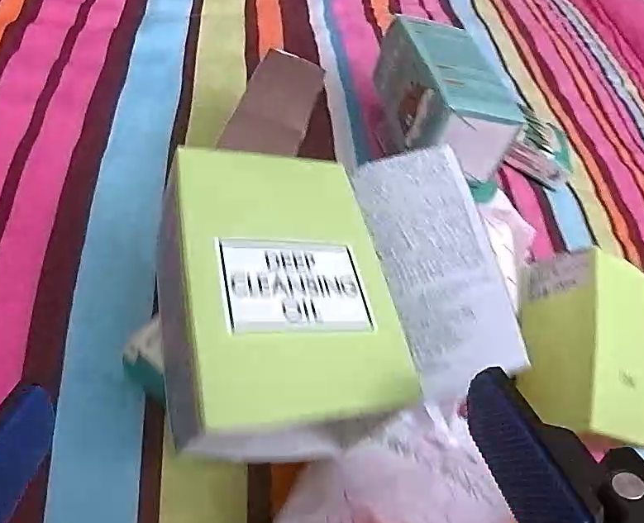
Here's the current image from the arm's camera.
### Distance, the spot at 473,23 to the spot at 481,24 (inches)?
0.5 in

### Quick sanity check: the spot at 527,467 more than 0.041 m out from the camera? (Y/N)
Y

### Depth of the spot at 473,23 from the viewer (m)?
0.447 m

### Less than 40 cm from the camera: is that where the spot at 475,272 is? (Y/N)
Y

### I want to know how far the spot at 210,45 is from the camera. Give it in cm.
28.3 cm

